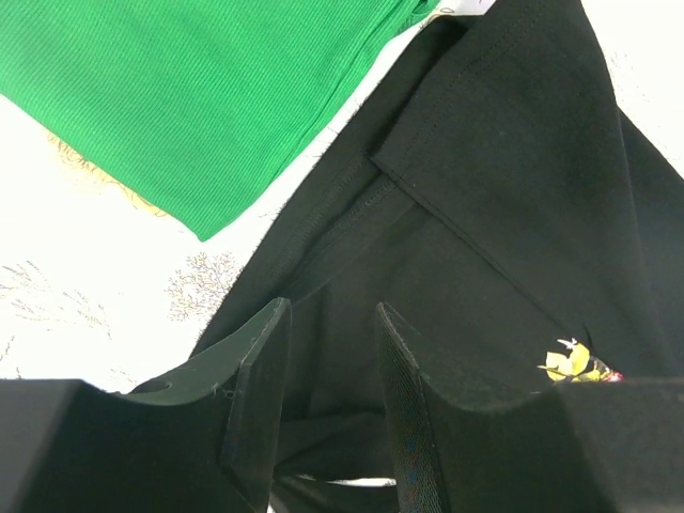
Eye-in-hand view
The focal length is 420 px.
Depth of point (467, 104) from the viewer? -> about 226mm
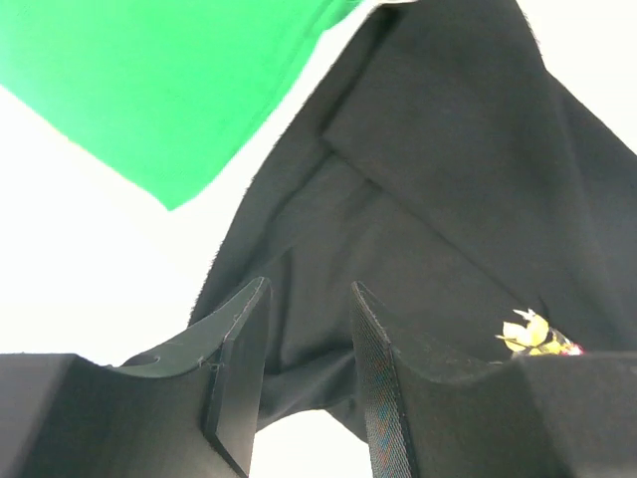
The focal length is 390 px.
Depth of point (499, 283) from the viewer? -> about 279mm
